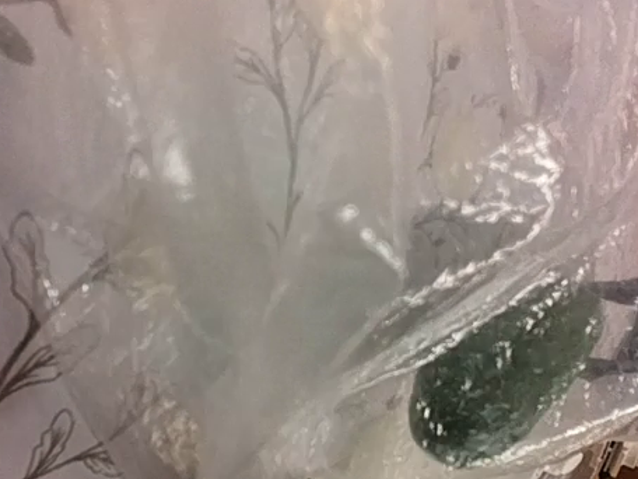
Depth reading at pixel (94, 390)? In cm, please. 6.9
which one is more distant pixel (382, 418) or pixel (239, 27) pixel (382, 418)
quick check: pixel (274, 296) or pixel (87, 235) closer to cam? pixel (87, 235)
Tell me how far into the scene pixel (412, 76) sits, measured from the camera. In cm, please. 10.7
Looking at this photo, what's the depth of pixel (469, 301)? In cm, please. 14.0
distance pixel (94, 390) and pixel (412, 76)
In cm, please. 9.4
